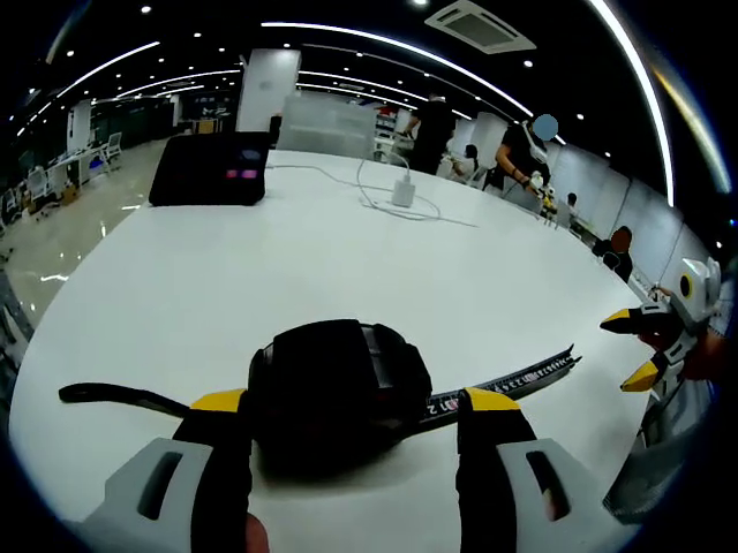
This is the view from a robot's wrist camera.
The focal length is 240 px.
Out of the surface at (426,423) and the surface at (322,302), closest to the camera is the surface at (426,423).
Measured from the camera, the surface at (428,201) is 622 millimetres away.
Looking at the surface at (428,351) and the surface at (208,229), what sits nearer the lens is the surface at (428,351).
